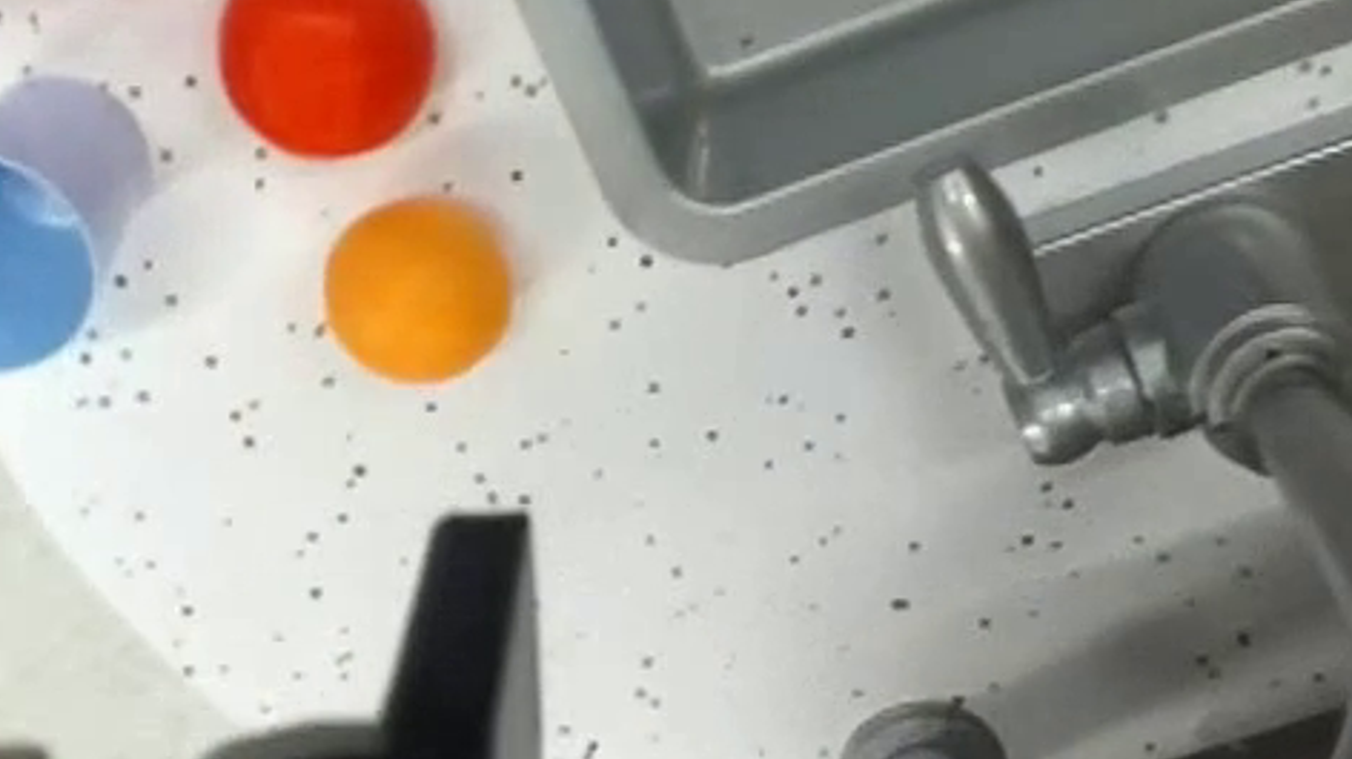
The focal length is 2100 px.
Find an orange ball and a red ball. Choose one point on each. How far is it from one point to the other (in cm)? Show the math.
Orange ball: pixel (422, 296), depth ≈ 45.8 cm
Red ball: pixel (333, 47), depth ≈ 43.3 cm
Gap across the image ≈ 5.3 cm
Depth gap = 45.8 − 43.3 = 2.5 cm
Distance = √(gap across the image² + depth gap²) = √(5.3² + 2.5²) = 5.9 cm
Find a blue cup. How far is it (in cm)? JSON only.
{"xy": [1, 210], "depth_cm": 41.9}
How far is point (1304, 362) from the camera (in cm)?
41.3
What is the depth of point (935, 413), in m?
0.51
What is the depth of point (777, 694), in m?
0.54
